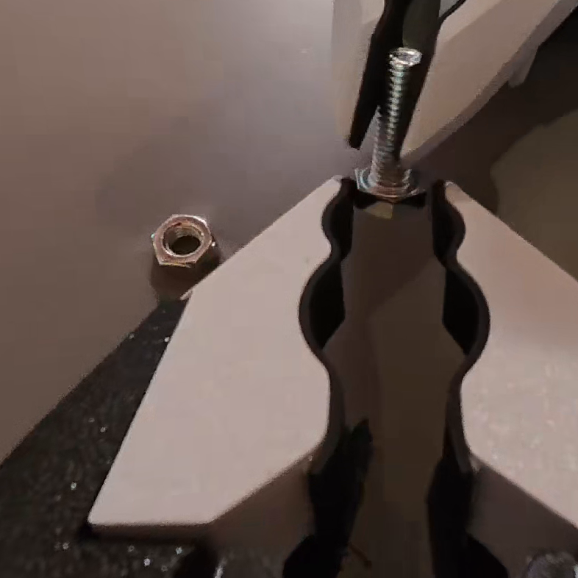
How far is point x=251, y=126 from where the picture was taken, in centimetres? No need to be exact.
Depth: 20 cm.
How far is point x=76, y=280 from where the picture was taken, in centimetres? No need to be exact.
Depth: 18 cm.
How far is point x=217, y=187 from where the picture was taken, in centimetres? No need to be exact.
Depth: 19 cm.
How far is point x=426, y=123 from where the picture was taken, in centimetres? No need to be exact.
Depth: 12 cm.
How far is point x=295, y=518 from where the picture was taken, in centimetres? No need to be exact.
Depth: 7 cm.
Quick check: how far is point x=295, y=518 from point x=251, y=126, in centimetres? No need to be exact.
Somewhere around 15 cm.
